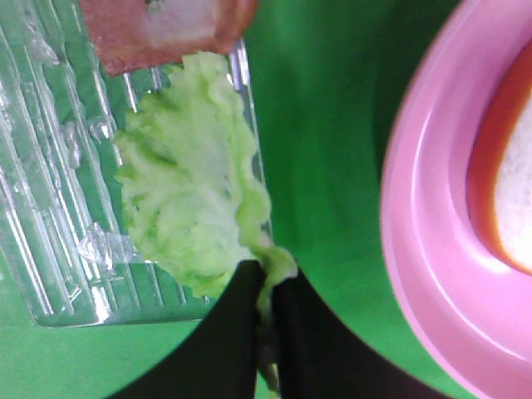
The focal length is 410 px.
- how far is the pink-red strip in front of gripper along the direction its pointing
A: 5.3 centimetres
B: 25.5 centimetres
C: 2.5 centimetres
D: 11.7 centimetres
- A
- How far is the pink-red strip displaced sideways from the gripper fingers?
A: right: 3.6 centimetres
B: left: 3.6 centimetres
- B
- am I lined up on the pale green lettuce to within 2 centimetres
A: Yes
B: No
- B
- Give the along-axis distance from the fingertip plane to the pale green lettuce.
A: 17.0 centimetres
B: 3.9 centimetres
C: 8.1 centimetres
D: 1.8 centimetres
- B
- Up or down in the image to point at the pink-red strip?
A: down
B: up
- B
